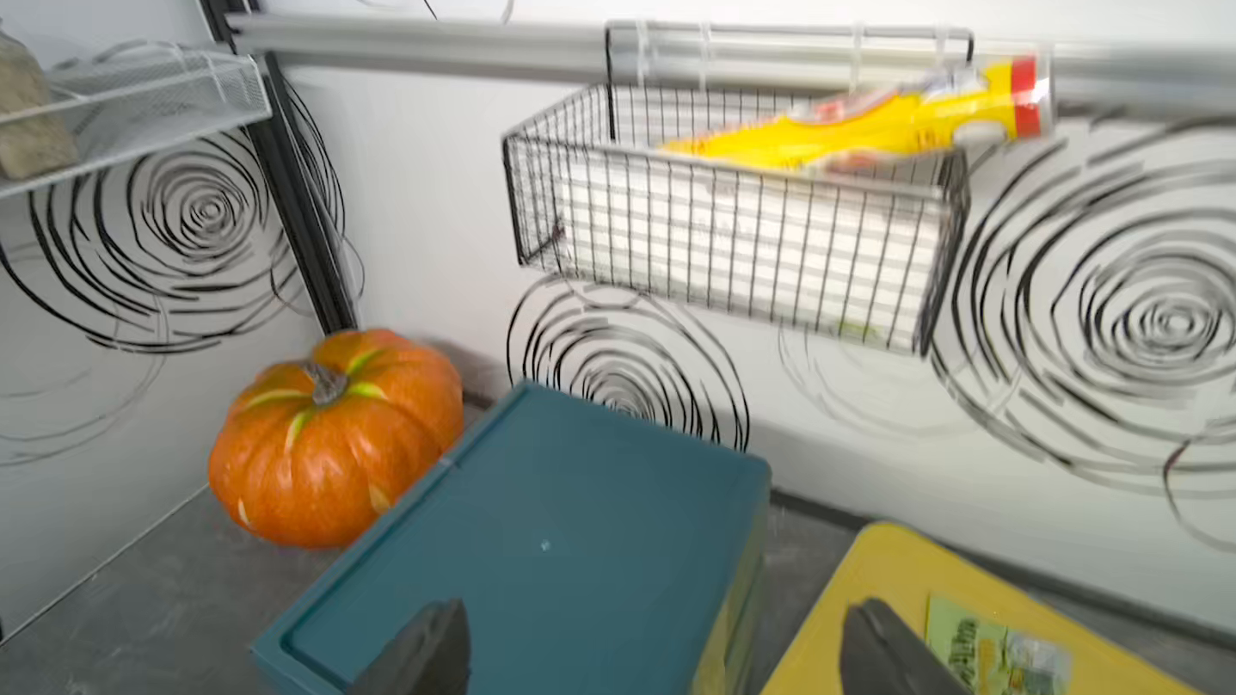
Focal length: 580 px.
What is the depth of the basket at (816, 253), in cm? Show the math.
True size ≈ 26.4 cm
Edges: (502, 142), (956, 247)
Size in pixels = sqrt((956 - 502)^2 + (247 - 142)^2) = 466 px
Depth = focal length * true size / size in pixels = 580 * 26.4 / 466 = 32.9 cm
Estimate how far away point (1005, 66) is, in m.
0.28
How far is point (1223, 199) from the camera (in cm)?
37.8
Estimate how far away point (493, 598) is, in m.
0.28
